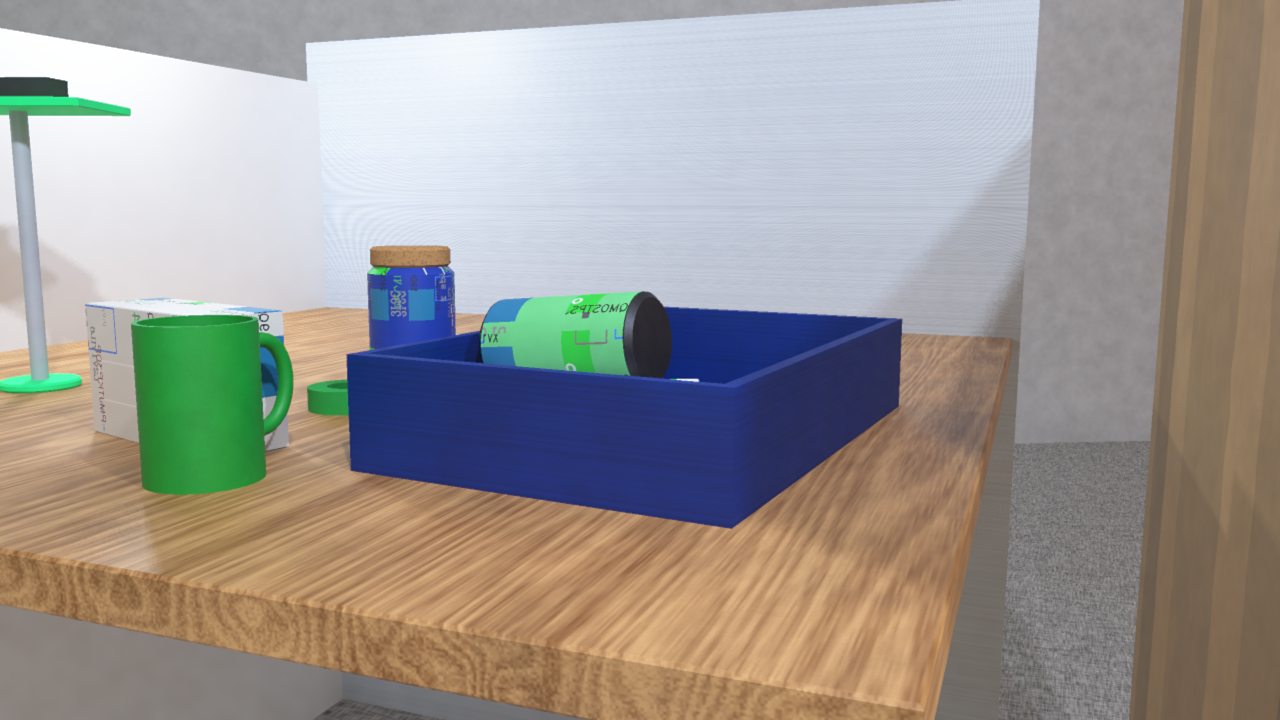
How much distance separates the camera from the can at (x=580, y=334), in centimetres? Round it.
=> Approximately 68 centimeters
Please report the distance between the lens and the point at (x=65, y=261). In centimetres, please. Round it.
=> Approximately 126 centimeters
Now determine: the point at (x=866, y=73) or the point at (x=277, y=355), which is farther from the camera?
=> The point at (x=866, y=73)
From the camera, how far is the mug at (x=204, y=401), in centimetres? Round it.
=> Approximately 60 centimeters
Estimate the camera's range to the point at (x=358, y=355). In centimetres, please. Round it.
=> Approximately 64 centimeters
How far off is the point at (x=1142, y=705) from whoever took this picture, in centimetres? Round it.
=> Approximately 124 centimeters
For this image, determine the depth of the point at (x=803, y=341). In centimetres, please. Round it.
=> Approximately 90 centimeters
